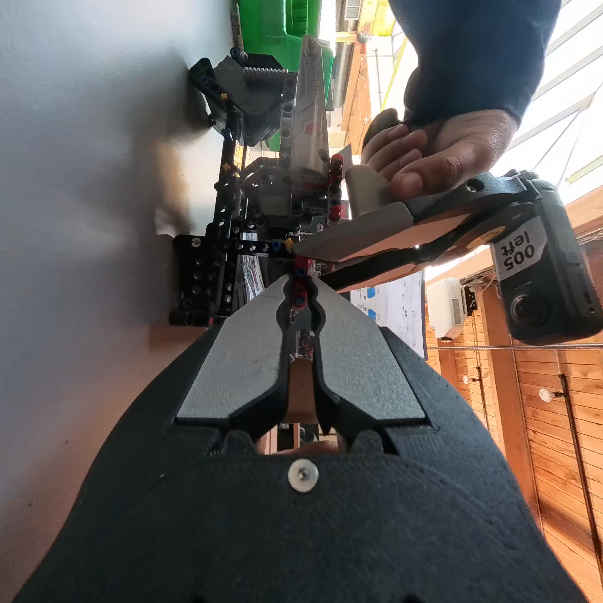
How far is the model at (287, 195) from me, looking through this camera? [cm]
Roughly 14.9cm.
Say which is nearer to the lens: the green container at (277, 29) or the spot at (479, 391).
The green container at (277, 29) is nearer the lens.
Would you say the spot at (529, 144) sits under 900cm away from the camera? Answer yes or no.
Yes.
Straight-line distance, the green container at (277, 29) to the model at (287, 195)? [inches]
Somewhere around 9.6in.
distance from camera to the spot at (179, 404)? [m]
About 0.067m.
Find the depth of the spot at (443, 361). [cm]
Looks like 440.3cm.
